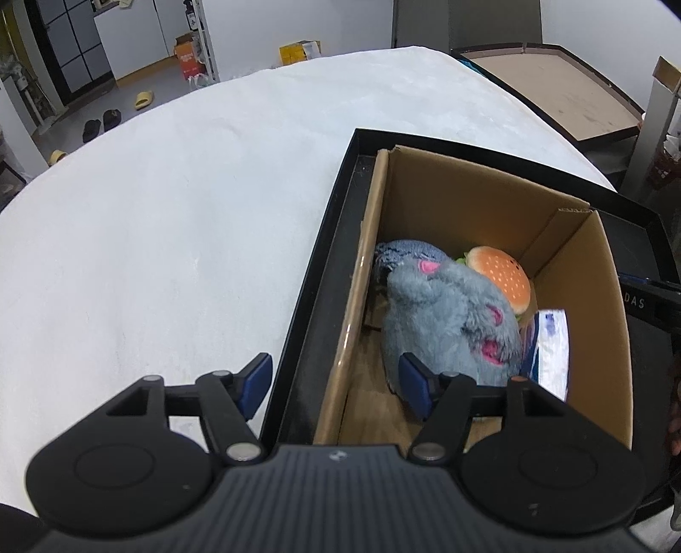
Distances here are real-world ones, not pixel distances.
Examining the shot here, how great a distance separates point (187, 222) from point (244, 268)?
0.303 feet

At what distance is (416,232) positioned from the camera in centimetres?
21.0

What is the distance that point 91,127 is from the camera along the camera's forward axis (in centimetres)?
124.9

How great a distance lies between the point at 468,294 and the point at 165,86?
209.7 centimetres

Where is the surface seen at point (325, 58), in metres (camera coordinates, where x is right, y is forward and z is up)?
(-0.019, 0.484, 0.415)

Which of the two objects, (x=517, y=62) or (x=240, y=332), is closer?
(x=240, y=332)

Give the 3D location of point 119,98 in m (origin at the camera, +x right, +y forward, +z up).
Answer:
(-1.466, 1.506, 1.243)

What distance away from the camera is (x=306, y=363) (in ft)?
0.671

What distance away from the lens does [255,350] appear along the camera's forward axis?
0.213 metres

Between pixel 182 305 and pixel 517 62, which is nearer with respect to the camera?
pixel 182 305

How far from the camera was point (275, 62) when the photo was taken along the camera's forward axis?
3.739 feet

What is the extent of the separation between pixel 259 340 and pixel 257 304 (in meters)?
0.029

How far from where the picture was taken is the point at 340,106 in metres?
0.382

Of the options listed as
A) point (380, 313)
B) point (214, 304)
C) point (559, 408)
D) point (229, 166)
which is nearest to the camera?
point (559, 408)

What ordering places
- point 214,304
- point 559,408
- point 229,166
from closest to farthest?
point 559,408 → point 214,304 → point 229,166

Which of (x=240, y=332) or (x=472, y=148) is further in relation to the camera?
(x=472, y=148)

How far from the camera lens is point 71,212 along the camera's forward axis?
0.313 meters

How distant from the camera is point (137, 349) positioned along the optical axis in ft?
0.701

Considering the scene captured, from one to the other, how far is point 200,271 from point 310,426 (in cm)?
15.6

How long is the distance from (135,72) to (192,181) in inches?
94.93

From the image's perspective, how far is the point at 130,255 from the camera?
10.48 inches

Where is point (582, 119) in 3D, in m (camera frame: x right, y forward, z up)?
(0.456, 0.393, 0.299)

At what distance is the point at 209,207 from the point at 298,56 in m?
1.194
